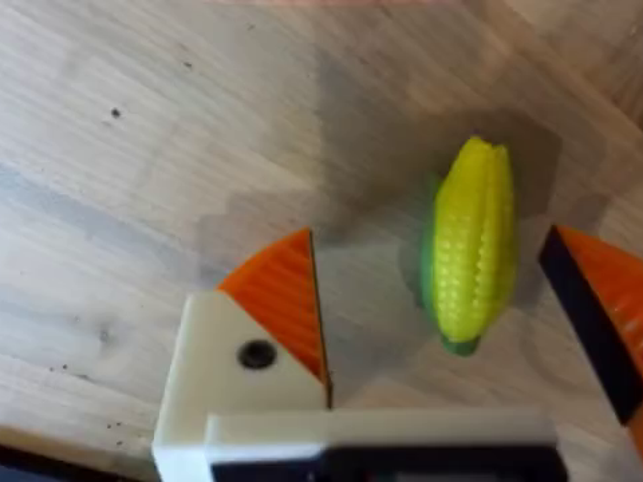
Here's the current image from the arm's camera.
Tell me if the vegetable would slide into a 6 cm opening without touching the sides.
yep
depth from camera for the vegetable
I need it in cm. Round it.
~19 cm
